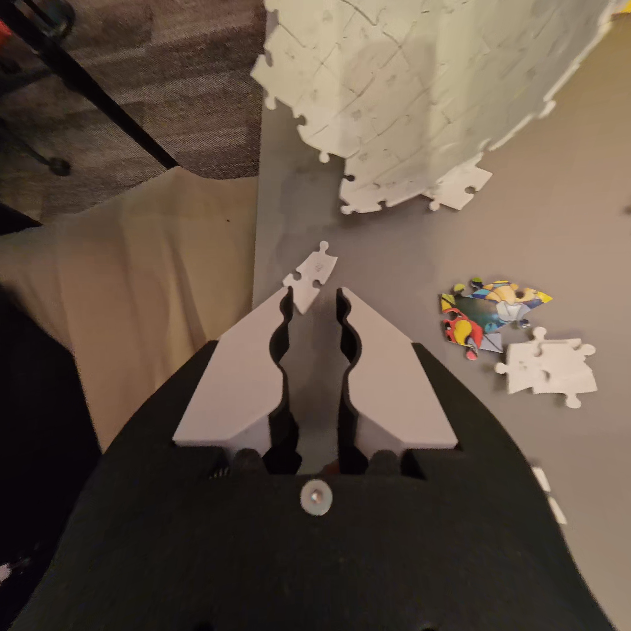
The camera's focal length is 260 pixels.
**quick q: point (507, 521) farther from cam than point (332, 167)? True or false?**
false

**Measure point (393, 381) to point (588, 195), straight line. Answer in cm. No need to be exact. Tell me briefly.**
In the real scene, point (393, 381) and point (588, 195) are separated by 17 cm, point to point.

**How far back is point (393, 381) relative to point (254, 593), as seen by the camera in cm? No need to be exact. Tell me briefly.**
The difference in camera distance, point (393, 381) minus point (254, 593), is 4 cm.

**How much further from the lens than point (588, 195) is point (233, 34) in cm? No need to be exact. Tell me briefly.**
Subtracting the depth of point (588, 195) from that of point (233, 34) gives 88 cm.

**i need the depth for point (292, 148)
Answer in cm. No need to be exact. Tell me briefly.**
Measured from the camera, point (292, 148) is 18 cm away.

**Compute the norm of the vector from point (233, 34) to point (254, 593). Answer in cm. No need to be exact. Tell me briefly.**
A straight line from point (233, 34) to point (254, 593) would be 153 cm long.

